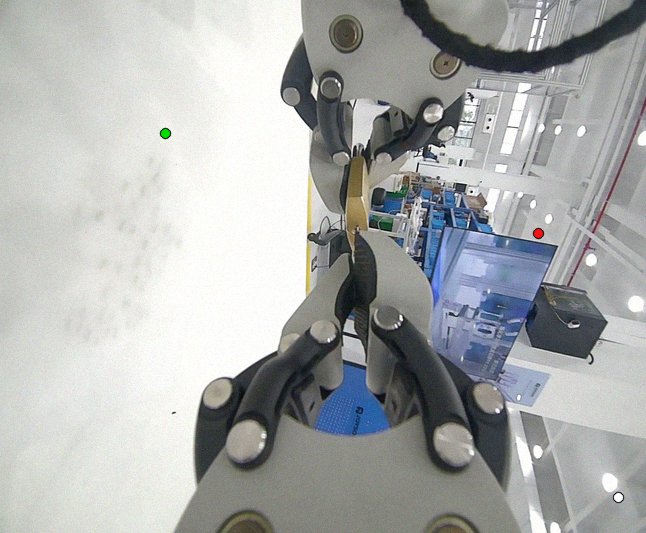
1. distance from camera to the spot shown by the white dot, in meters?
4.98
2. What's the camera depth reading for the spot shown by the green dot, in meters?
0.22
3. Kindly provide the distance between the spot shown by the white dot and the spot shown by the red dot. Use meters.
6.18
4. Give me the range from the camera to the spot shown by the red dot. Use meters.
6.65
